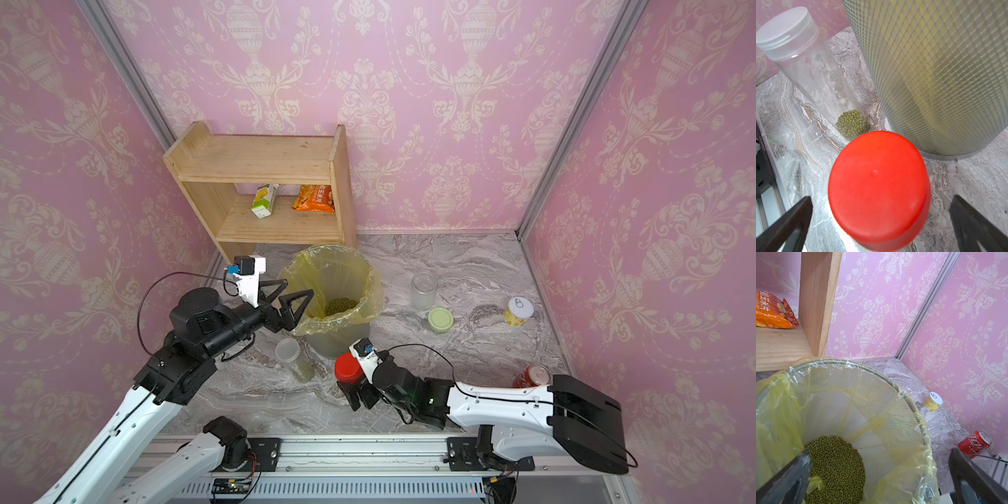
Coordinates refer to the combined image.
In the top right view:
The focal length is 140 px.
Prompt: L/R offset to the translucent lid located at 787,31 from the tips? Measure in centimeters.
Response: Maybe 8.0 centimeters to the left.

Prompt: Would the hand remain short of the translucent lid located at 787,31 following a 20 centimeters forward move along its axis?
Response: No

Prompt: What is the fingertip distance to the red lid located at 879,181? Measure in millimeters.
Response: It's 21 millimeters.

